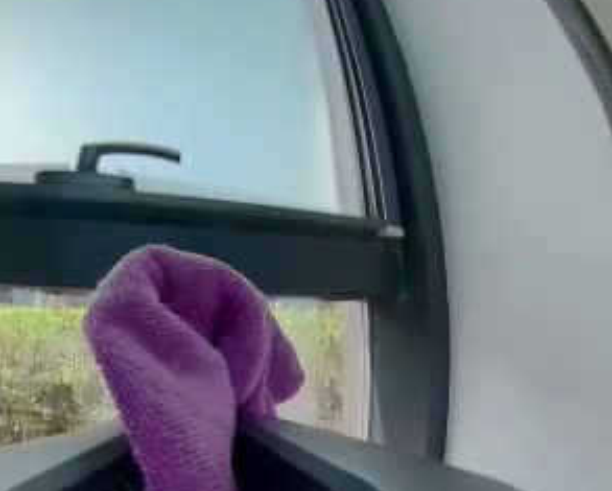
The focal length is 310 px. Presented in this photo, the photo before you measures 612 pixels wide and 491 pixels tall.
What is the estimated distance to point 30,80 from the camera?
12.00 inches

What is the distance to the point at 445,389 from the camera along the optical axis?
435 mm

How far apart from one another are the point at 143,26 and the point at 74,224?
37.1 cm

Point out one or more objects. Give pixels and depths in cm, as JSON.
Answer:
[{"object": "cloth", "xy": [184, 383], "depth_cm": 6.6}]

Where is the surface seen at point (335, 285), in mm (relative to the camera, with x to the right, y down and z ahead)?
(39, 52, 428)

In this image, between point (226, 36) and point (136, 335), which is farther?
point (226, 36)

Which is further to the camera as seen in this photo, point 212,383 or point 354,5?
point 354,5

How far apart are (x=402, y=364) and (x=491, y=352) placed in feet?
0.42

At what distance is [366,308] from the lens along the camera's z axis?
1.761 ft

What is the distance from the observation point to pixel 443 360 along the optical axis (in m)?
0.44

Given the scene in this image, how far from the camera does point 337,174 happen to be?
1.804ft

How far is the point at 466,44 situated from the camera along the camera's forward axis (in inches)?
17.58

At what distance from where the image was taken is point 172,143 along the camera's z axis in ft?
1.32

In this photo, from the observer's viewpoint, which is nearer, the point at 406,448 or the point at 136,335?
the point at 136,335

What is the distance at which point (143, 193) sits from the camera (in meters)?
0.29

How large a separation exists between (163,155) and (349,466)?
423mm

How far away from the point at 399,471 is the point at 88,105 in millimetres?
489

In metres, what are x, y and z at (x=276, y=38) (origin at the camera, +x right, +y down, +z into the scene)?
(-0.036, -0.396, 0.555)
